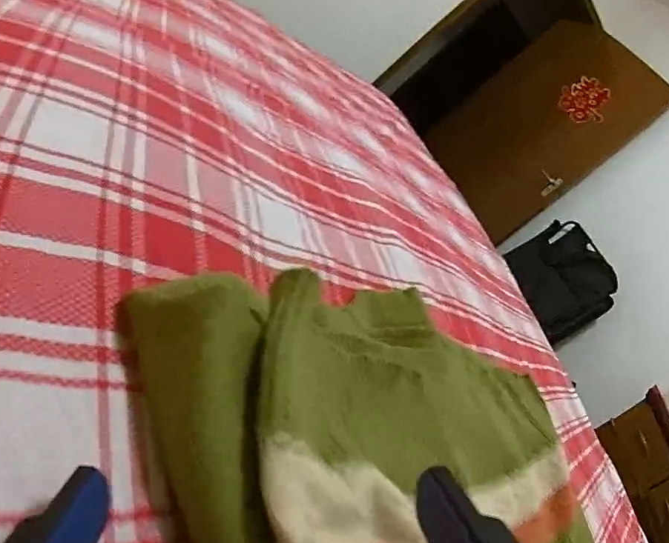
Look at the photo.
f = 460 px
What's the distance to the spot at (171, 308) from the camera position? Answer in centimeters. 14.8 centimeters
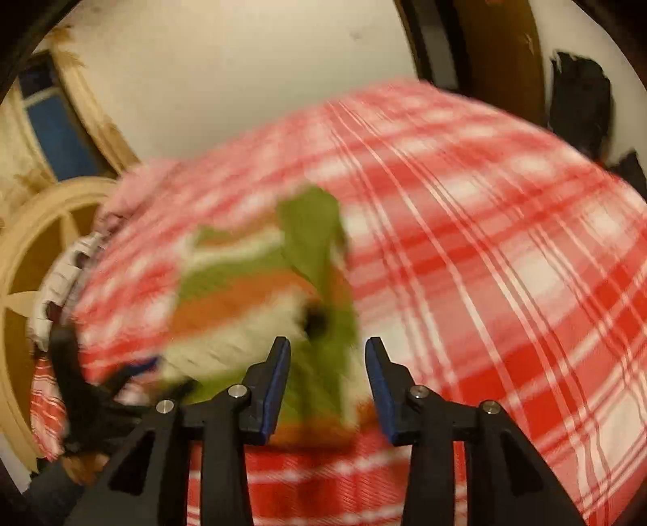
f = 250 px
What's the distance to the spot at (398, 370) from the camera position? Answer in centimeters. 8.8 centimeters
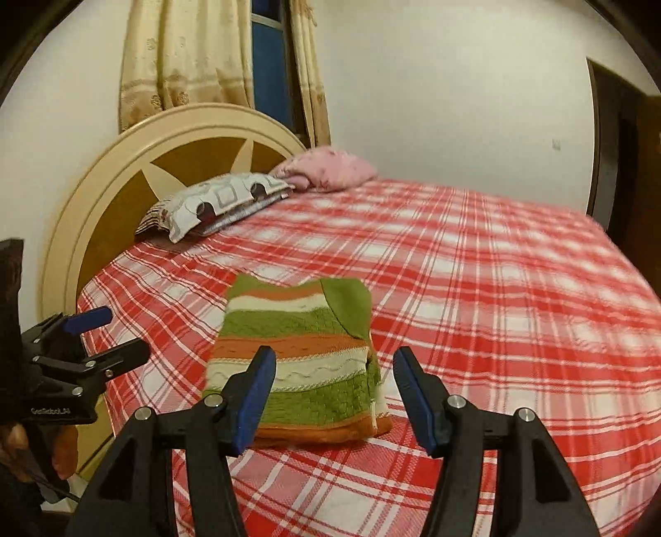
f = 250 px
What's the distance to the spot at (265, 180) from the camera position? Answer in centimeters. 95.5 centimeters
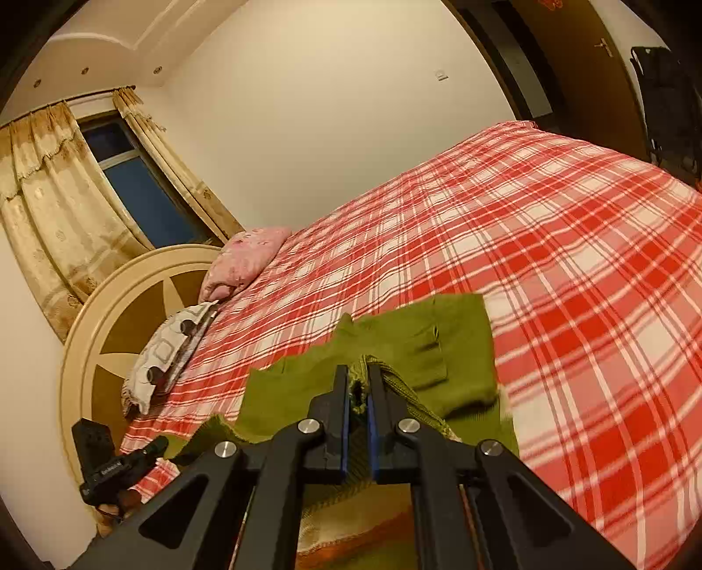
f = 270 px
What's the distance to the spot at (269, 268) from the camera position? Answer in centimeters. 117.8 centimeters
